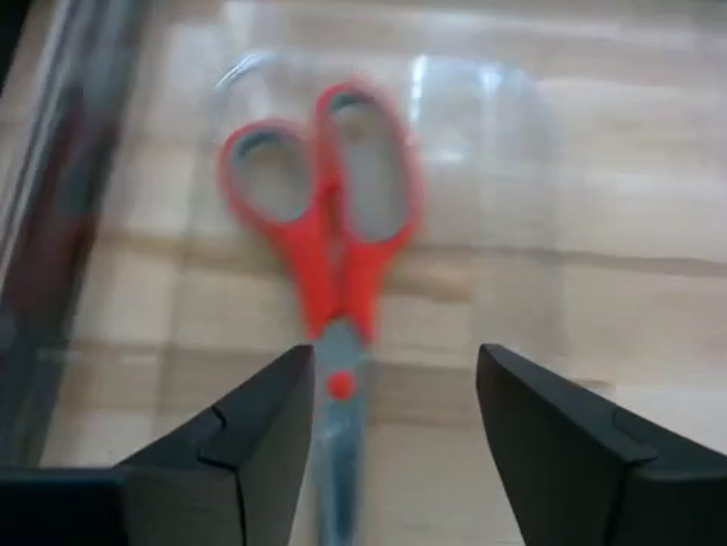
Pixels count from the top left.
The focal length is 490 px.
**Question:** Checking: how far is the surface at (708,175) from my camera right now, in centimeters?
**Answer:** That's 20 centimetres.

**Question:** Checking: how far is the red-handled scissors located at (326,213) from my camera right now, in centimeters?
**Answer:** That's 19 centimetres.

**Question:** Checking: how far is the surface at (561,439) from my camera right now, in centimeters?
**Answer:** That's 7 centimetres.

**Question:** Checking: how far is the surface at (447,194) from my camera right now, in centimeters?
**Answer:** That's 19 centimetres.

**Question:** Checking: how far is the surface at (556,178) from my camera right now, in centimeters?
**Answer:** That's 19 centimetres.

**Question:** Checking: how far is the surface at (127,132) from my camera right now, in centimeters?
**Answer:** That's 20 centimetres.

**Question:** At what distance from the camera does the surface at (402,188) appear, in centimeters?
**Answer:** It's roughly 19 centimetres from the lens.

